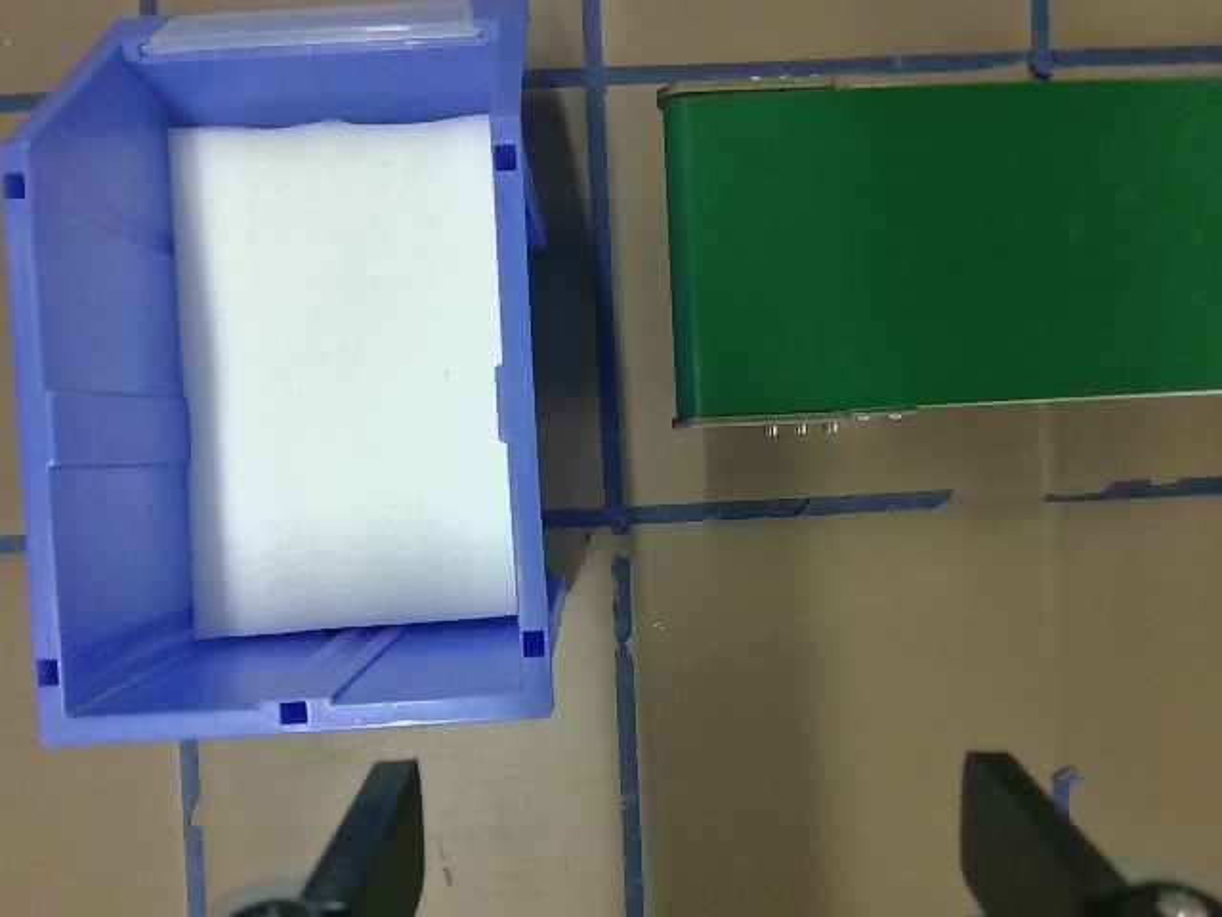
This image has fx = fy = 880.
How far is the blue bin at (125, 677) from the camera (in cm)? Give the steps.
Real size ≈ 20.4 cm
Opposite edges: (18, 388), (529, 356)
Size in pixels = √((529 - 18)² + (388 - 356)²) = 512 px
Distance from the camera = focal length · real size / size in pixels = 880 · 20.4 / 512 = 35.1 cm
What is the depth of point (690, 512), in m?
0.479
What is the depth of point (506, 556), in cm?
44.6
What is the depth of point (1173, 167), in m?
0.411
